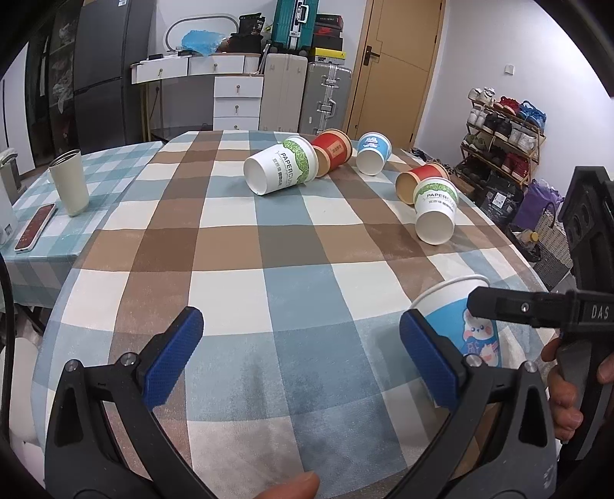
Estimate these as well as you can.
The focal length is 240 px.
Q: I'd like to know the distance between the blue cup located at (373, 153) and the surface at (441, 387). Use cm. Not visible? Then just say none.
A: 46.0 cm
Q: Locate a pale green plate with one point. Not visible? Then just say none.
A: none
Q: Going by depth from the camera, is the surface at (220, 144) the nearer one relative to the surface at (201, 296)?
A: no
Q: What is the depth value of the surface at (322, 327) in cm?
A: 19.2 cm
Q: Locate a red cup with one point. Not visible? Then just say none.
A: (331, 152)
